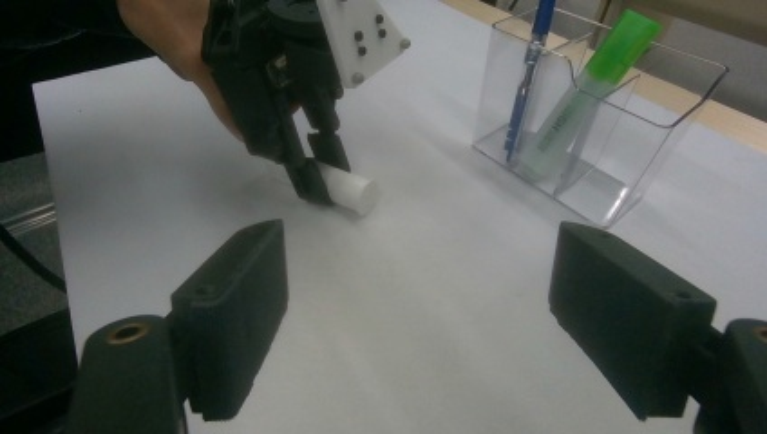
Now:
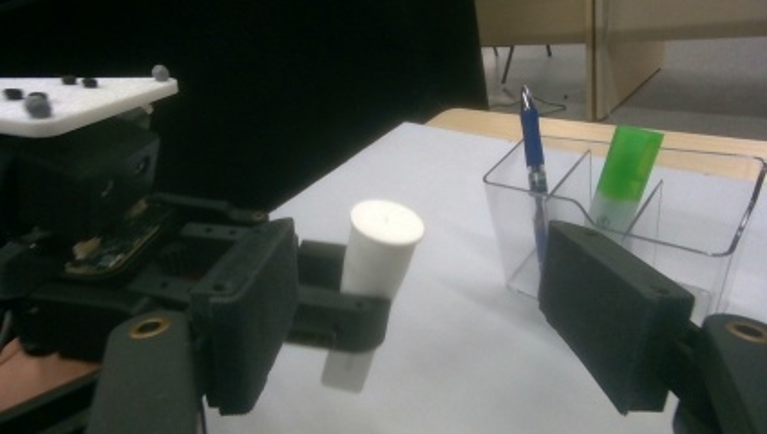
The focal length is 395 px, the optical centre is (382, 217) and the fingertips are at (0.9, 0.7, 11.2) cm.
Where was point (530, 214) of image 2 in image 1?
[518, 81]
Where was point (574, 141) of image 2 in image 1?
[579, 21]
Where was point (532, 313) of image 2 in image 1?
[487, 171]
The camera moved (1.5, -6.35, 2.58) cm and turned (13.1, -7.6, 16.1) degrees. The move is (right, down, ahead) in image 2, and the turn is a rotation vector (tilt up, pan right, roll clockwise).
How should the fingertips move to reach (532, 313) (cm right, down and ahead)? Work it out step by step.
In image 1: (487, 171)
Lens distortion: small
Without the rotation = (487, 171) rotated by (-13.1, 7.6, -16.1) degrees = (539, 225)
Shift in y = 225 − 313 = -88 px
Pixels from centre = 225 − 217 = 8 px
Depth = (focal length × move down − pixels from centre × move ahead) ÷ shift = (395 × (-6.35) − 8 × 2.58) ÷ (-88) = (-2508.25 − 20.64) ÷ (-88) = -2528.89 ÷ (-88) = 28.7 cm
Right of the camera = (x − centre x) × depth ÷ focal length = (532 − 382) × 28.7 ÷ 395 = 10.9 cm
Down from the camera = (y − centre y) × depth ÷ focal length = (313 − 217) × 28.7 ÷ 395 = 7.0 cm
From the fingertips = (right, down, depth) − fingertips = (10.9, 7.0, 28.7) − (0.9, 0.7, 11.2) = (10.0, 6.3, 17.5) cm
Between the fingers? no
